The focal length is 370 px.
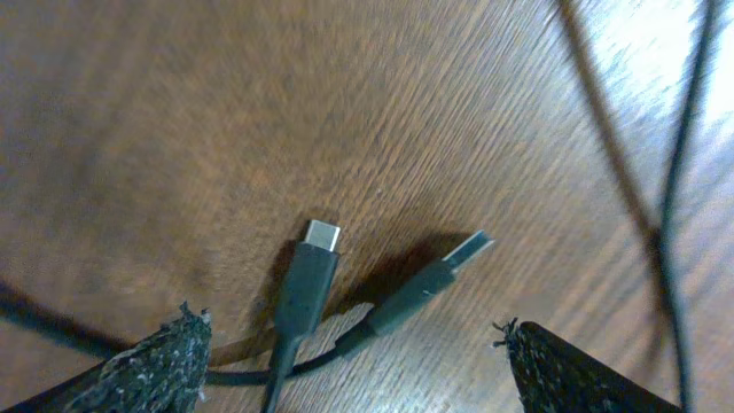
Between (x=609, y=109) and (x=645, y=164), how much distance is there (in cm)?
2.0

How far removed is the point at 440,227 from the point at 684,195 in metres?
0.072

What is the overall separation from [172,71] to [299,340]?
78mm

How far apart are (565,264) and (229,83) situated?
0.350ft

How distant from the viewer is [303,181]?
0.331ft

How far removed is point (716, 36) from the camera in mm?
97

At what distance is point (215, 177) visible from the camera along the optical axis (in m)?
0.100

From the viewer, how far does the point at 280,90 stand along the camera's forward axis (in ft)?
0.314

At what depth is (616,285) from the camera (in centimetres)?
11.2

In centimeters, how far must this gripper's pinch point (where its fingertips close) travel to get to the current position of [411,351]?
2.5

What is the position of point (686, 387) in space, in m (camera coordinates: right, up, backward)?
(0.103, -0.058, -0.119)

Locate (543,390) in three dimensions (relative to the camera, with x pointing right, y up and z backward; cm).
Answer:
(4.0, -4.2, -8.4)

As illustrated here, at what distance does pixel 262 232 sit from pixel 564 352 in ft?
0.259

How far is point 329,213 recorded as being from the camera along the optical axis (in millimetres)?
103

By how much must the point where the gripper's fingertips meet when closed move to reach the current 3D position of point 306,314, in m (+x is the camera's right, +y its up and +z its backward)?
(-0.016, 0.004, -0.007)

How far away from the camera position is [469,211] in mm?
105

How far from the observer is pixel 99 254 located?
0.103 metres

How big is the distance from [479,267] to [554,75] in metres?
0.056

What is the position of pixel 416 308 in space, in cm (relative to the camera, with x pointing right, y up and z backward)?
(1.3, -2.7, -9.8)

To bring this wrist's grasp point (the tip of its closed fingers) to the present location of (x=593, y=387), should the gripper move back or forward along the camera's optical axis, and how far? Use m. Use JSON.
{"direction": "back", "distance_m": 0.028}

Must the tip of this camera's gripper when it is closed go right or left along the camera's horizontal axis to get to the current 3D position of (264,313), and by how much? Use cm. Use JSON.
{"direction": "left", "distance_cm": 2.9}

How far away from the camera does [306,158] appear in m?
0.100
